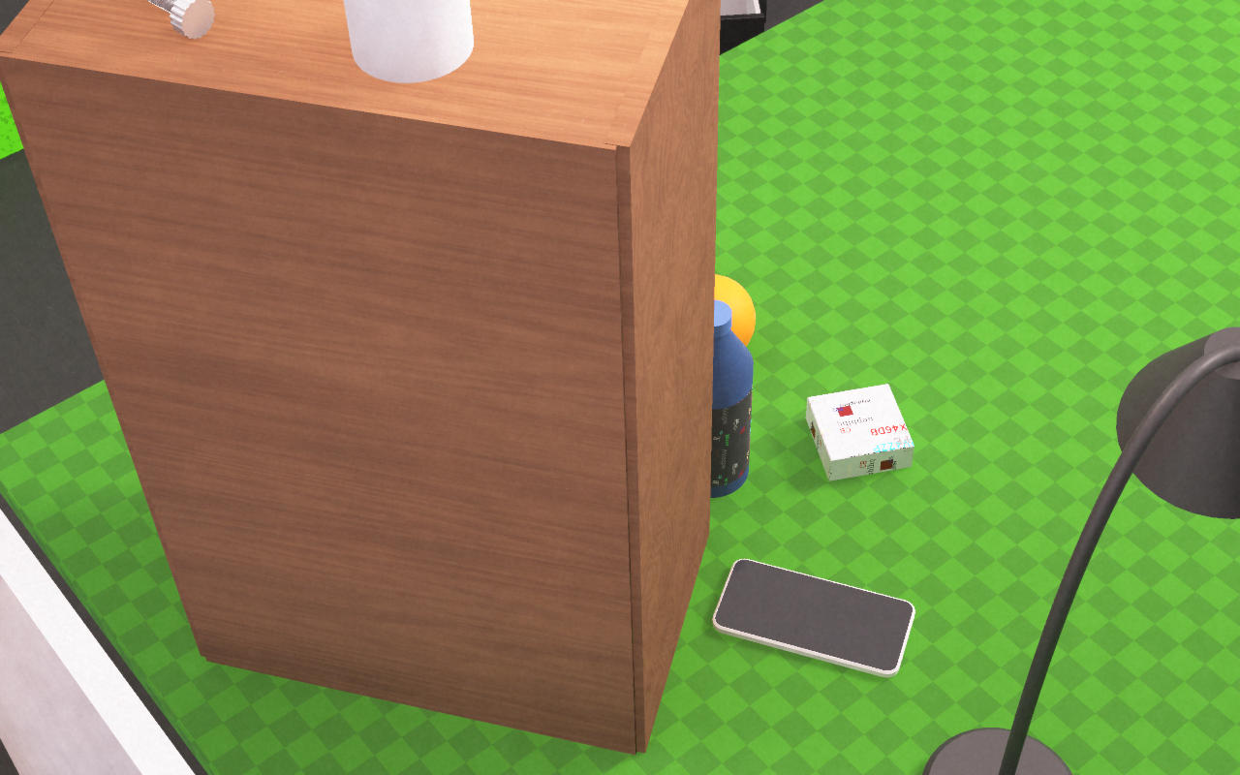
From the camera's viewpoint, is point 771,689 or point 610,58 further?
point 771,689

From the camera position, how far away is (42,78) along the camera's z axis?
39.41 inches

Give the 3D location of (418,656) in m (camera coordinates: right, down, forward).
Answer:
(-0.153, 0.203, 1.348)

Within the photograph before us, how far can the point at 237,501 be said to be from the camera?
4.129ft

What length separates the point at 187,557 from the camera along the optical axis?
133.1 centimetres

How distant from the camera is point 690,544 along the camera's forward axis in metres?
1.411

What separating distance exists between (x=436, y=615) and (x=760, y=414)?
1.395 feet

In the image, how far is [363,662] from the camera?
137.5 cm

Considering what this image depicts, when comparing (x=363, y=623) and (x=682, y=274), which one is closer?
(x=682, y=274)

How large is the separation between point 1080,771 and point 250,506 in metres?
0.650

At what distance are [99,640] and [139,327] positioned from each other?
1.340 meters

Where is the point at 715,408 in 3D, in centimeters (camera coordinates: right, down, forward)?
(7.8, 1.7, 145.5)

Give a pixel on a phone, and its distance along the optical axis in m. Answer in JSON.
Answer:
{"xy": [815, 617], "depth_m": 1.443}

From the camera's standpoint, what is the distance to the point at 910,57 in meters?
1.951

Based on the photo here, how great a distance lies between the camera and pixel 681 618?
1.437 meters

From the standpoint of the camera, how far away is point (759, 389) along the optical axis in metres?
1.624

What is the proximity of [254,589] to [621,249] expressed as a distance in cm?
50.3

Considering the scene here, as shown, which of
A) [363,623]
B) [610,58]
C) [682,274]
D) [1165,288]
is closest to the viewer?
[610,58]
